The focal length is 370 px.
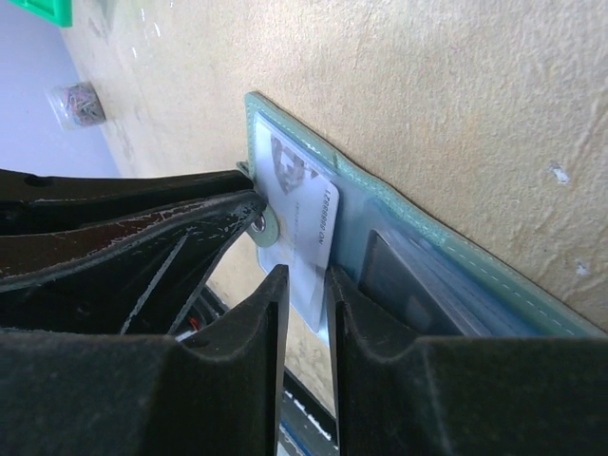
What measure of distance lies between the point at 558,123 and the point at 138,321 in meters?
0.153

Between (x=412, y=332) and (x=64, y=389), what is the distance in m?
0.065

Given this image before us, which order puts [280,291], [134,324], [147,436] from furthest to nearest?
[134,324], [280,291], [147,436]

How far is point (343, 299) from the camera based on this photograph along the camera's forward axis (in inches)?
4.08

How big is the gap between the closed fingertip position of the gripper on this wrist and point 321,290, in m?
0.011

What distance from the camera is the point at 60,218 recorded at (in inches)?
5.17

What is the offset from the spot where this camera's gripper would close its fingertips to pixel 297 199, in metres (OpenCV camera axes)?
(-0.004, -0.028, -0.007)

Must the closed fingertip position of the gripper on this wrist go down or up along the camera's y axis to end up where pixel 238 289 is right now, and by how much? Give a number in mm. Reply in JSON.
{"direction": "down", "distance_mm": 29}

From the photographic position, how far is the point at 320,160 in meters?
0.124

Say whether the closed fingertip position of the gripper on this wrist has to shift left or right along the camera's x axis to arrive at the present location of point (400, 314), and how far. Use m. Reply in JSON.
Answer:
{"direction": "right", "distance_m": 0.029}

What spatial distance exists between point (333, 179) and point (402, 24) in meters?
0.050

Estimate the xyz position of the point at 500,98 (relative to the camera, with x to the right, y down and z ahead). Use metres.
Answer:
(0.037, -0.026, 0.072)

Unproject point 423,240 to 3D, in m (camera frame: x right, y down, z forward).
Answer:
(0.030, 0.002, 0.099)

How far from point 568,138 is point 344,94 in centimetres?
6.0

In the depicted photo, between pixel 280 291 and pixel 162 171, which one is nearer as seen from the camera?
pixel 280 291

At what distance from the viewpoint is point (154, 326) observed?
158 mm

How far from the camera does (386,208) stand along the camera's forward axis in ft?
0.351

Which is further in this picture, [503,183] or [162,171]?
[162,171]

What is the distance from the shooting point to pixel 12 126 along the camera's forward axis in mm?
571

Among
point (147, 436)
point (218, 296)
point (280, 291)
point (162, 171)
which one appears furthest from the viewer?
point (218, 296)

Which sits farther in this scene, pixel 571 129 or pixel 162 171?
pixel 162 171

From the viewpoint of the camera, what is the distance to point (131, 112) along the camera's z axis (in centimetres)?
36.0

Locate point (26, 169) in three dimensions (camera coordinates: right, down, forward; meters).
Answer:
(-0.458, -0.102, 0.594)

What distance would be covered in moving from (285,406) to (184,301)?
0.619ft

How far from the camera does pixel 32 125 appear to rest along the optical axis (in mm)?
585

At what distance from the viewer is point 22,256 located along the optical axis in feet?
0.352

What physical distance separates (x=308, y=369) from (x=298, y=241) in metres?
0.115
